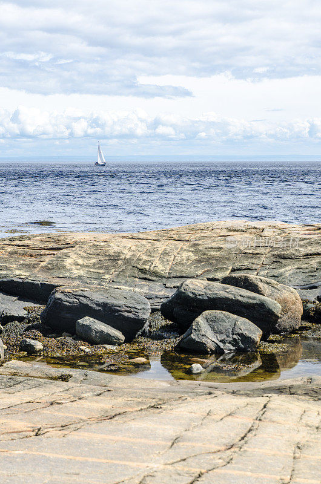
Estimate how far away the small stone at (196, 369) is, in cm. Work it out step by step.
Opposite edges: (190, 369), (205, 369)
Real span ≈ 27.1 cm
Span in pixels = 205 − 190 = 15 px
Focal length ≈ 870 px
Depth = focal length × real span ÷ span in pixels = 870 × 27.1 ÷ 15 = 1571.8 cm
